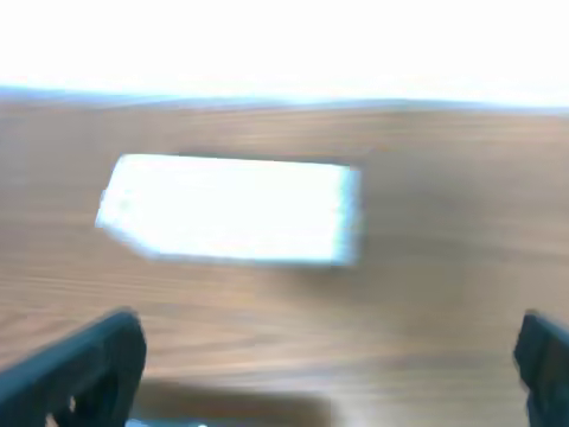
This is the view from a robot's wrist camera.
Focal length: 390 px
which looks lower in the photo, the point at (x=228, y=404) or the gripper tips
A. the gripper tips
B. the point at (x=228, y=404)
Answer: B
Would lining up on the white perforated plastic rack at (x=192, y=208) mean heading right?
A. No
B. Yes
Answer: A
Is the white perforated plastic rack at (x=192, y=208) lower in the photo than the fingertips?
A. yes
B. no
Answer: B
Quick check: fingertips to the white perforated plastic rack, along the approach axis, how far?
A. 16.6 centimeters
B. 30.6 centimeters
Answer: A
